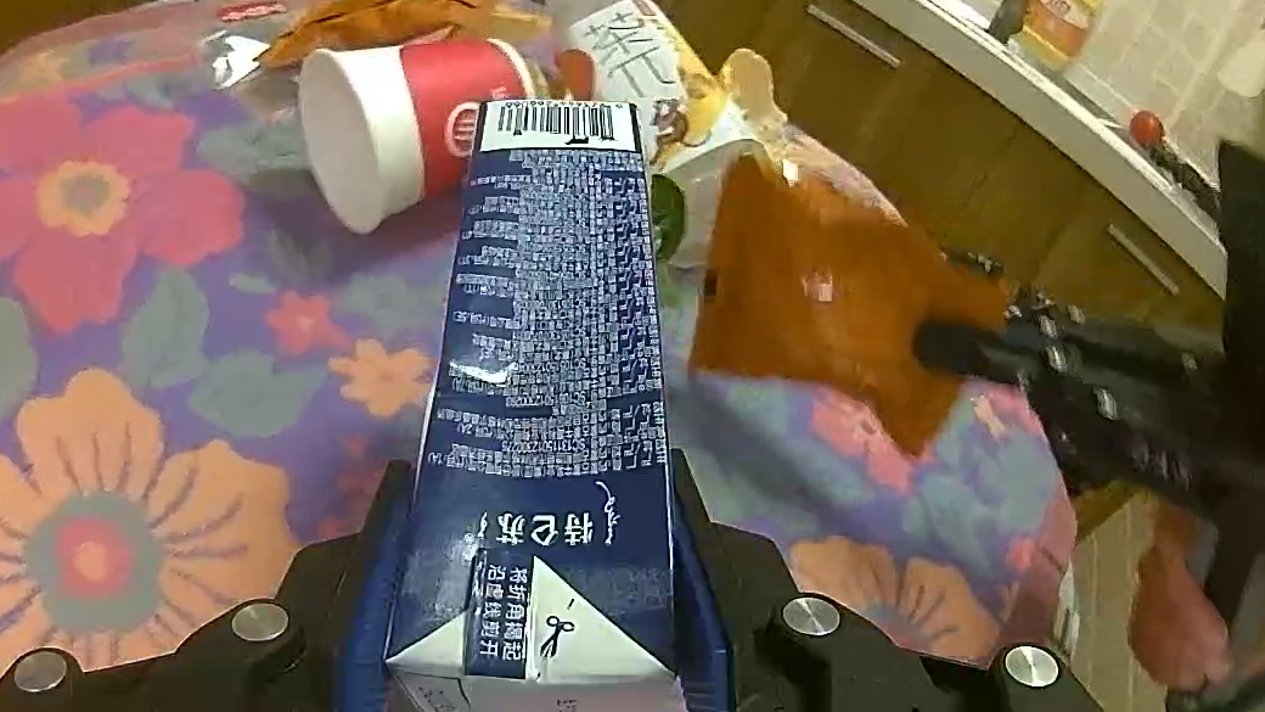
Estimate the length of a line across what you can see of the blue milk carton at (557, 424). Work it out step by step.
Real size: about 3.5 cm
Endpoints: (426, 424), (664, 424)
Apparent size = 664 - 426 = 238 px
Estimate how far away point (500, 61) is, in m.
0.275
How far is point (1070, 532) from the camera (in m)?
0.301
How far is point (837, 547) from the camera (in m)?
0.249
